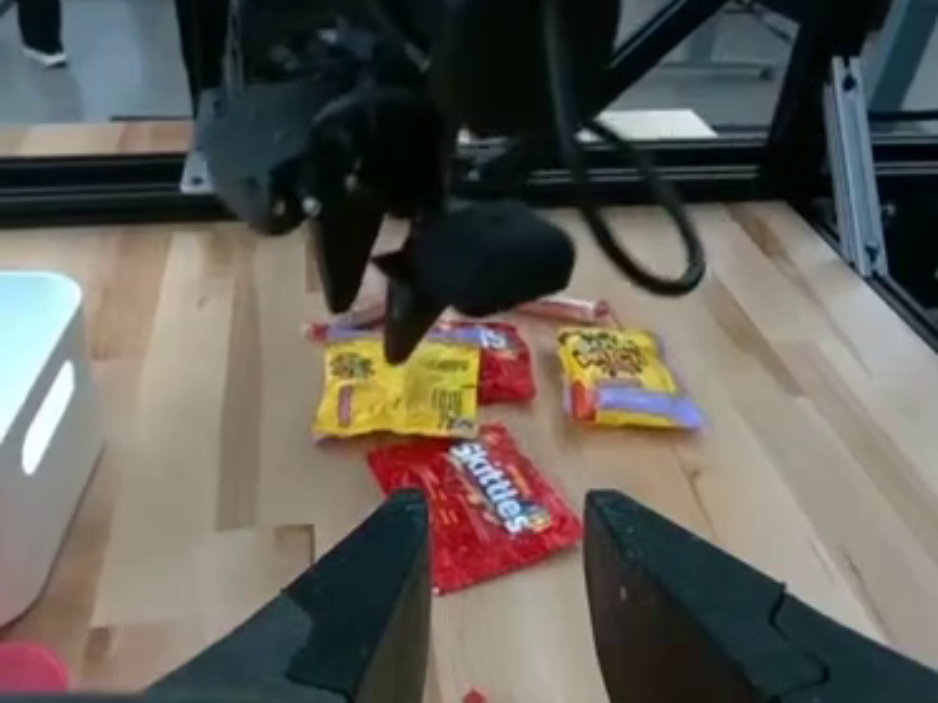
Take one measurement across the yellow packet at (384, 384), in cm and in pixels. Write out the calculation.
Real size: about 7.5 cm
Endpoints: (327, 384), (475, 386)
Size in the image = sqrt((475 - 327)^2 + (386 - 384)^2) = 148 px
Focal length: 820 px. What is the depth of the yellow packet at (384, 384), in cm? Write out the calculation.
Distance = focal length * real size / size in the image = 820 * 7.5 / 148 = 41.6 cm
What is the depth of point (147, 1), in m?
3.72
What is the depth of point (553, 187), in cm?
59.0
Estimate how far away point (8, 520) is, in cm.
29.4
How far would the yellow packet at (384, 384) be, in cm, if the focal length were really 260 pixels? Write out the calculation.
Distance = focal length * real size / size in the image = 260 * 7.5 / 148 = 13.2 cm
